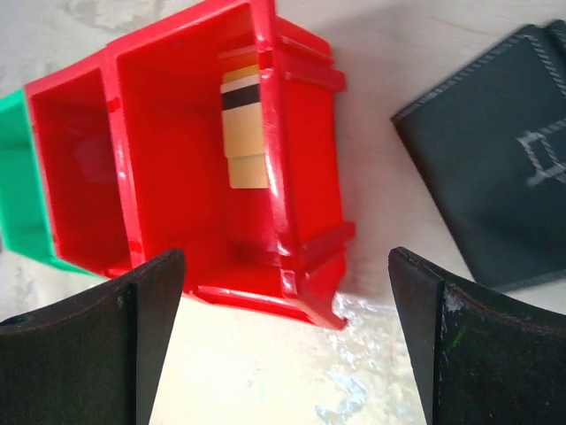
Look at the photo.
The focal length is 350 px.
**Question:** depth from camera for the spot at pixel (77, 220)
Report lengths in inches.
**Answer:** Roughly 11.0 inches from the viewpoint.

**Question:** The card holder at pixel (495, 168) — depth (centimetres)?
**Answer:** 15.7 centimetres.

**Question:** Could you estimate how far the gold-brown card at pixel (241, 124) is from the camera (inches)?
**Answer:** I'd estimate 9.6 inches.

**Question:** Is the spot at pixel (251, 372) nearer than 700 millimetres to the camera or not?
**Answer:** Yes

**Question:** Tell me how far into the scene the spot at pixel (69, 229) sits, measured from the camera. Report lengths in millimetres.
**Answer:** About 276 millimetres from the camera.

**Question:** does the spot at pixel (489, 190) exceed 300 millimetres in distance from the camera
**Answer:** No

